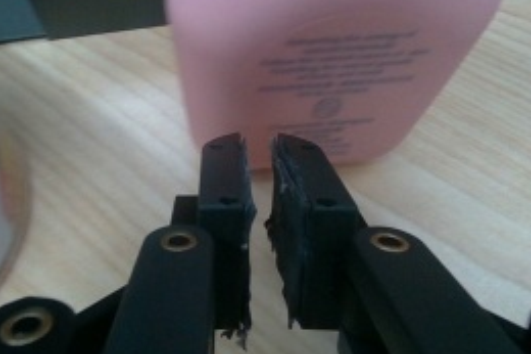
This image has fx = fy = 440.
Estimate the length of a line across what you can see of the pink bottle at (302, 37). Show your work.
Real size ~ 6.1 cm
Edges: (174, 37), (476, 37)
Size in pixels = 476 - 174 = 302 px
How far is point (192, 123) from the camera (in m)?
0.111
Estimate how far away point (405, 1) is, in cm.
7.8
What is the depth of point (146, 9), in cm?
16.5
